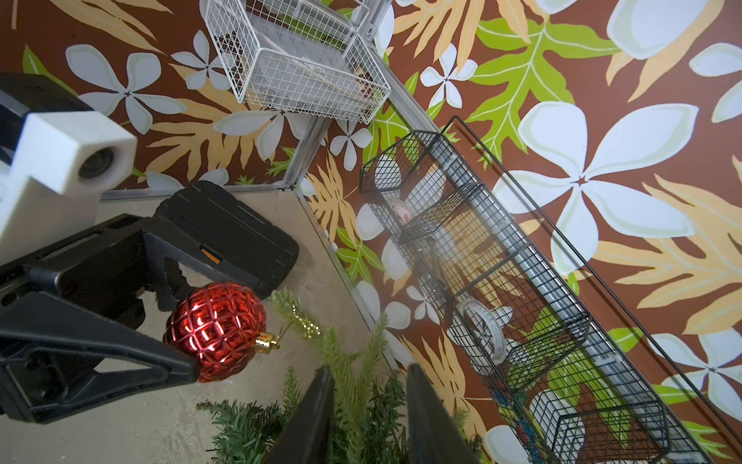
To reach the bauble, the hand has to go left.
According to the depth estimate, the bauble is 0.143m from the camera.
